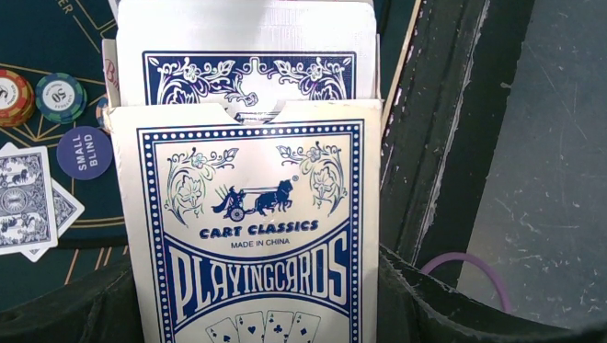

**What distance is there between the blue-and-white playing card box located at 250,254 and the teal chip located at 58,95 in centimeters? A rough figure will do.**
Around 32 cm.

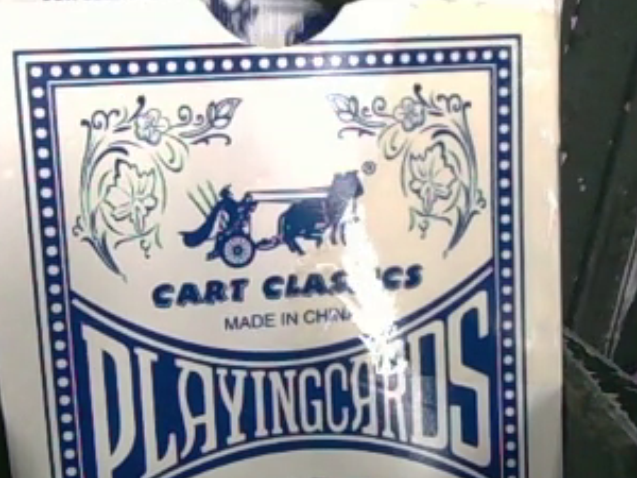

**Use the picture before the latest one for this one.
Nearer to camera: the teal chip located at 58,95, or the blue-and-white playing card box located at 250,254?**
The blue-and-white playing card box.

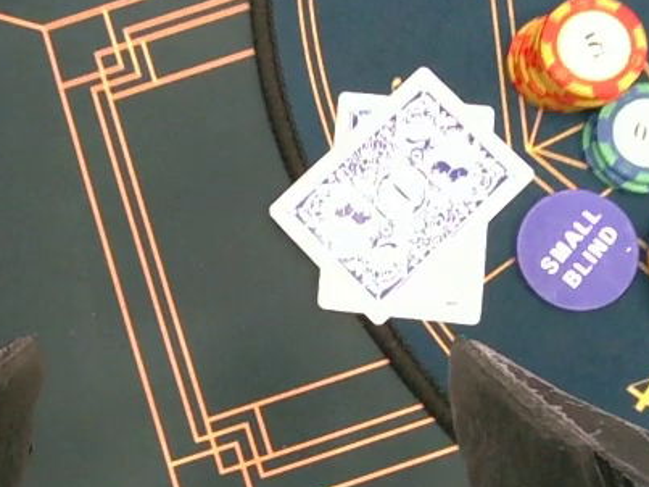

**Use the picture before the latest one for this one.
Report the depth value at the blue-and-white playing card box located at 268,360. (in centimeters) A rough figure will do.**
Around 10 cm.

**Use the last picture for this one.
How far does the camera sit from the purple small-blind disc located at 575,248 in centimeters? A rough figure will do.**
Around 28 cm.

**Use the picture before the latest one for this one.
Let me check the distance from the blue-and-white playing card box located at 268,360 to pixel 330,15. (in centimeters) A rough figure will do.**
Around 4 cm.

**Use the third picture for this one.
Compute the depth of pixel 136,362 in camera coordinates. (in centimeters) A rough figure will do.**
Around 27 cm.

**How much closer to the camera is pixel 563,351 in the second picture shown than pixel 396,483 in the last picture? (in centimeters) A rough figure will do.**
16 cm.

